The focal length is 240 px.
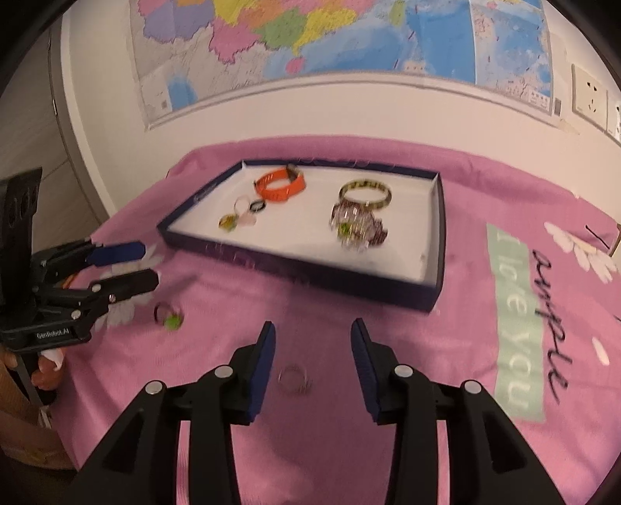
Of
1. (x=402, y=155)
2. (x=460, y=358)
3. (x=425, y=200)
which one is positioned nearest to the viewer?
(x=460, y=358)

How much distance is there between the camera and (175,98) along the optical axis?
1.312 ft

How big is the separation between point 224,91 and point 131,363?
48.7cm

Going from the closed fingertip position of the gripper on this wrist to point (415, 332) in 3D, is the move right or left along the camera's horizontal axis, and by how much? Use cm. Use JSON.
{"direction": "right", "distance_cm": 7.0}

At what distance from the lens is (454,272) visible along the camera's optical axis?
180 millimetres

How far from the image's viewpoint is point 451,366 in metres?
0.126

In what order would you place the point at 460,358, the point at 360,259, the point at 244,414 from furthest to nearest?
1. the point at 360,259
2. the point at 460,358
3. the point at 244,414

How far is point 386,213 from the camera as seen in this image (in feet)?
0.808

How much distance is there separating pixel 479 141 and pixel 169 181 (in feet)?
2.037

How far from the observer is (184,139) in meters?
0.486

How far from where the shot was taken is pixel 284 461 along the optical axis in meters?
0.101

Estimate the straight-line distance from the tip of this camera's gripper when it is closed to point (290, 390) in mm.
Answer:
42

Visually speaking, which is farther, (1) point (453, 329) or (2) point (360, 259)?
(2) point (360, 259)

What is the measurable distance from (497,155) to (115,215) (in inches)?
29.26

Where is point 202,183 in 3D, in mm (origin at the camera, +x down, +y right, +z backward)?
(-160, -205, -395)

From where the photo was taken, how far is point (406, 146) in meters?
0.309

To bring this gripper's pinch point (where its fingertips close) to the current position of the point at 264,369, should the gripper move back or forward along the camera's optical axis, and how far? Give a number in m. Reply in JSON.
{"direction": "back", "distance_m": 0.041}

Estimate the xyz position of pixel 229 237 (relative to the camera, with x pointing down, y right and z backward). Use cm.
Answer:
(-3.6, -9.3, -25.4)

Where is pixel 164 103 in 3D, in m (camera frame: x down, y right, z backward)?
(-0.430, -0.385, -0.419)

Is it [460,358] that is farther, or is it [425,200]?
[425,200]

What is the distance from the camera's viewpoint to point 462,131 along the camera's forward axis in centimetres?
26.1

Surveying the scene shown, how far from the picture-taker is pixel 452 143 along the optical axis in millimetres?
281

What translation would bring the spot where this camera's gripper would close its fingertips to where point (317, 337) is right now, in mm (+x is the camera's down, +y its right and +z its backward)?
(11, 3, -29)

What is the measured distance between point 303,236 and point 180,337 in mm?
150

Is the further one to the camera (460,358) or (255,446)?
(460,358)

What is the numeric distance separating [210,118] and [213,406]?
55.7 cm
